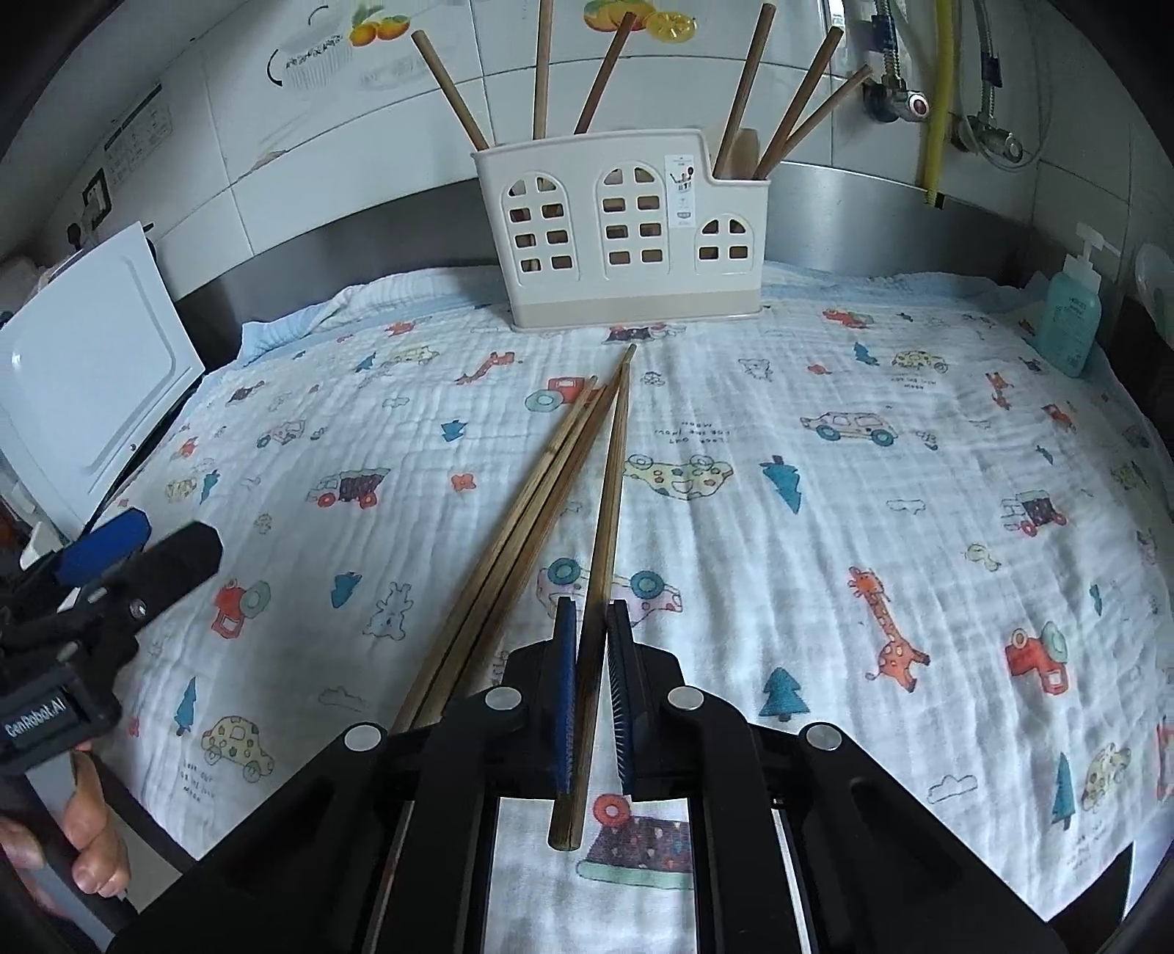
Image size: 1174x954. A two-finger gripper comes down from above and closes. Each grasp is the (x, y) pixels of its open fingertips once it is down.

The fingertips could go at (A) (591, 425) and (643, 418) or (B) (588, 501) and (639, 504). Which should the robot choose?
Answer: B

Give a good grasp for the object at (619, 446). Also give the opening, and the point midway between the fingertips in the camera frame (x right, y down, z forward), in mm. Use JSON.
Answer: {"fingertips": [[588, 473], [648, 469]], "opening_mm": 27, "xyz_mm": [15, -13, 201]}

